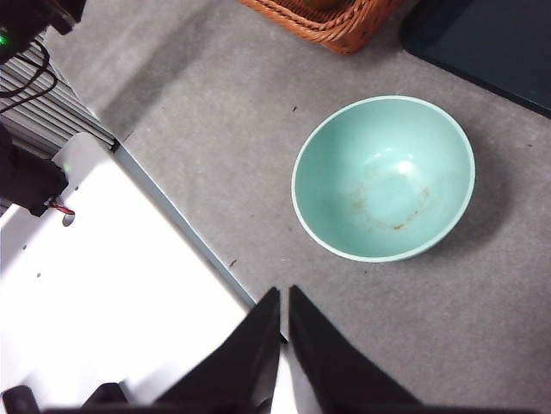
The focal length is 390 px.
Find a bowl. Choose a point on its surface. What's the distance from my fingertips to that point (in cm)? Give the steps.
Where the fingertips would meet: pixel (285, 299), depth ≈ 12.3 cm
Bowl: pixel (383, 183), depth ≈ 31.3 cm
Forward = object depth − fingertip depth = 31.3 − 12.3 = 19.0 cm
Right of the fingertips ≈ 8.0 cm
Down from the fingertips ≈ -4.8 cm
Distance = √(forward² + right² + down²) = √(19.0² + 8.0² + (-4.8)²) = 21.2 cm
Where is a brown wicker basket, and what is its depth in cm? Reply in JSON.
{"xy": [343, 28], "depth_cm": 30.7}
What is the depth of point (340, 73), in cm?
36.9
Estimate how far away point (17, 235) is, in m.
0.479
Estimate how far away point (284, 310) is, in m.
0.311
